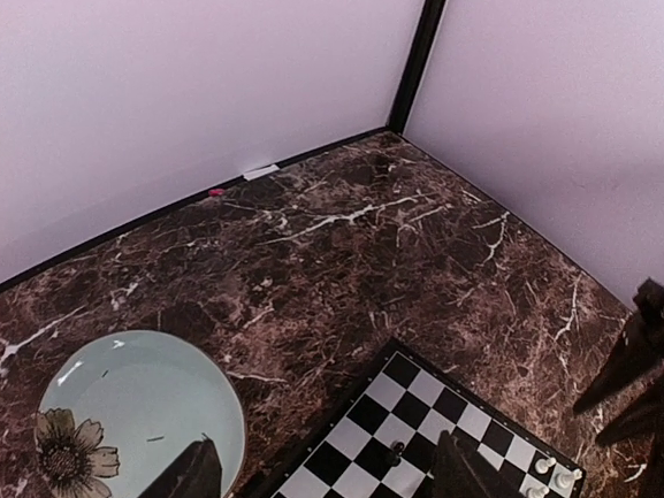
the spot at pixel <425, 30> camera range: 69.2 centimetres
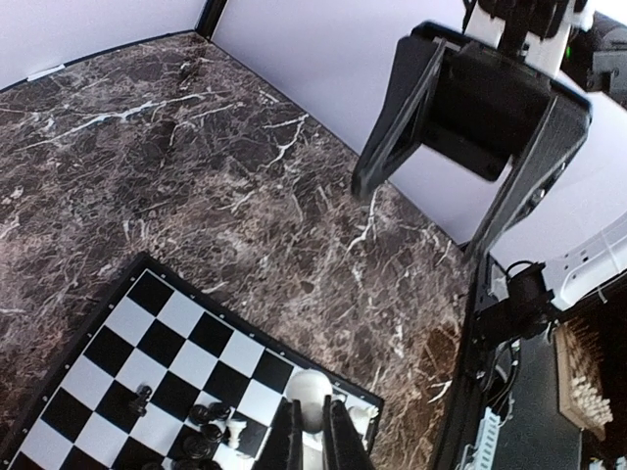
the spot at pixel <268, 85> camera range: 56.5 centimetres
